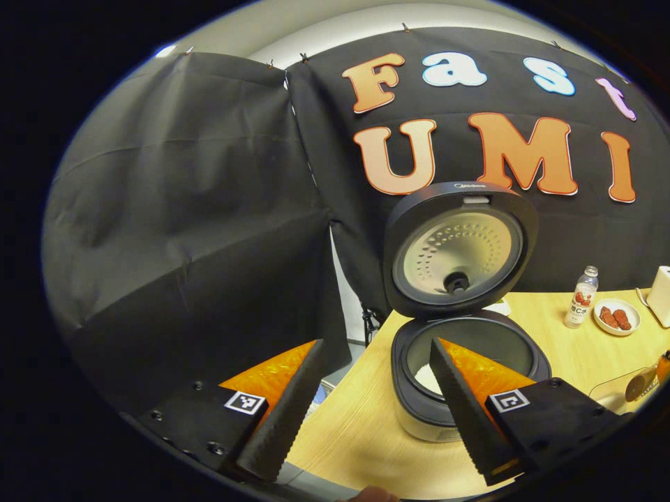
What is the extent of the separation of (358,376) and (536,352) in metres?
0.386

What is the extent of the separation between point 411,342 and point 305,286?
66.8 cm

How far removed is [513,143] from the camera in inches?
17.08

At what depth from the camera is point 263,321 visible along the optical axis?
0.717 metres

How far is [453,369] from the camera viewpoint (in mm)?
89

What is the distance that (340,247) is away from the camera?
3.530 ft

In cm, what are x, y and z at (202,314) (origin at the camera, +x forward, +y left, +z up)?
(51.1, 36.9, -18.8)

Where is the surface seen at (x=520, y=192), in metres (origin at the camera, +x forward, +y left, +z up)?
(0.485, -0.555, 0.211)

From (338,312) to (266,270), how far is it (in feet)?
2.003

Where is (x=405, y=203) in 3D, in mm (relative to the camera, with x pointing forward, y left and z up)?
(250, -82, 65)

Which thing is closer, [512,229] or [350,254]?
[512,229]

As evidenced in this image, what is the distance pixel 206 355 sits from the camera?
0.503 metres

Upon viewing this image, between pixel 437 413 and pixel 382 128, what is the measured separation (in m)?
0.922

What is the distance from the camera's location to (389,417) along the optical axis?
305 millimetres

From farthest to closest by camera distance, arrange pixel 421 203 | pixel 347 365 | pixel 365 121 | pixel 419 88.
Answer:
pixel 347 365 → pixel 365 121 → pixel 419 88 → pixel 421 203

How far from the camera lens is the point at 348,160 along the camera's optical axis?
0.903m

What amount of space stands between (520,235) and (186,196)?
0.738m

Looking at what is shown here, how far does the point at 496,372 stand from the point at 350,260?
3.337ft

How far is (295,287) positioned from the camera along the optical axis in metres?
0.876

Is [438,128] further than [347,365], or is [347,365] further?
[347,365]

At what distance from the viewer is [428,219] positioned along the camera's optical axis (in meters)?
0.236

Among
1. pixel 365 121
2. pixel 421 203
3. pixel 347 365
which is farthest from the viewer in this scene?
pixel 347 365

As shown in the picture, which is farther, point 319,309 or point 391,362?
point 319,309
